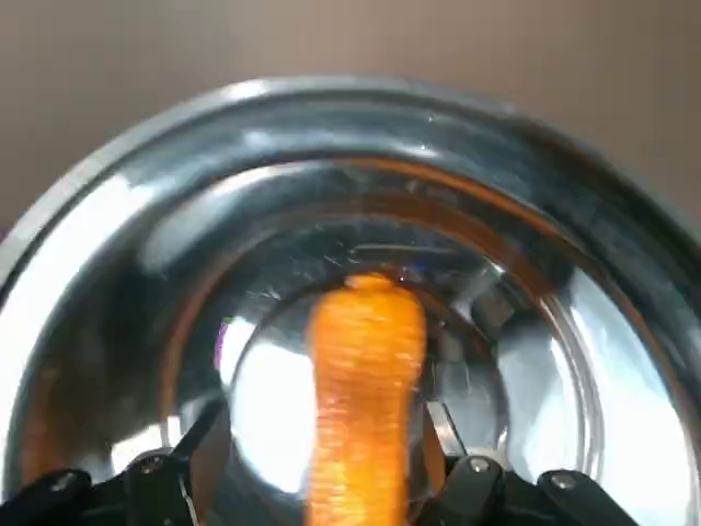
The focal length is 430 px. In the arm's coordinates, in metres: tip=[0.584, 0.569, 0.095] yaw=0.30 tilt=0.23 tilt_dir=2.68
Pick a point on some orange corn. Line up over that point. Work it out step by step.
Orange corn: at (367, 374)
Going straight down, the gripper lands at: (335, 404)
Error right in the picture ≈ 0.013 m
Error up in the picture ≈ 0.012 m
Picture right, in the arm's axes = (cos(yaw), sin(yaw)) = (cos(0.30), sin(0.30)) = (0.955, 0.296)
Picture up, in the arm's axes = (-sin(yaw), cos(yaw)) = (-0.296, 0.955)
Move = error right · picture right + error up · picture up = 0.013 · (0.955, 0.296) + 0.012 · (-0.296, 0.955) = (0.009, 0.015) m
New position = tip + move = (0.584, 0.569) + (0.009, 0.015) = (0.593, 0.584) m
Distance to move = √(0.009² + 0.015²) = 0.017 m
Lined up already (within 0.02 m)? 0.017 < 0.02, so yes
